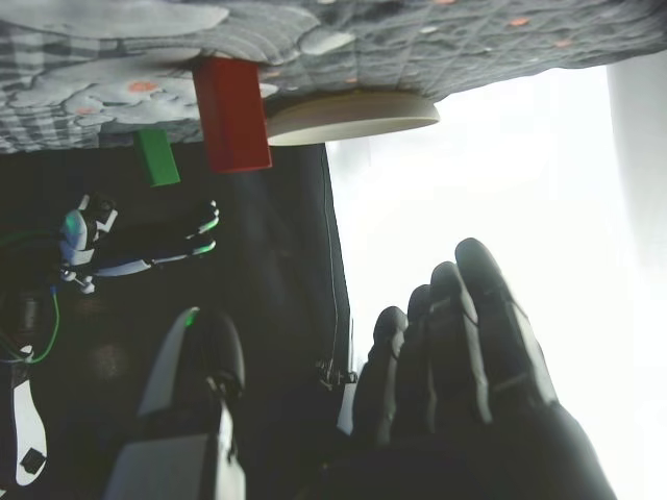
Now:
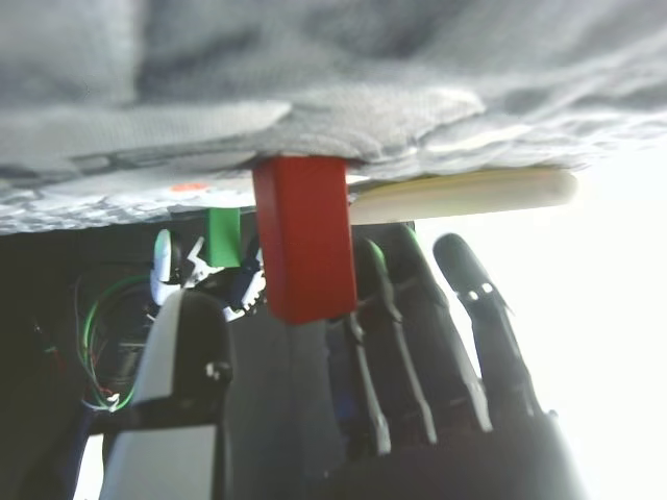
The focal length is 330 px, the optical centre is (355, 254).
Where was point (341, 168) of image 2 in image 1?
[255, 72]
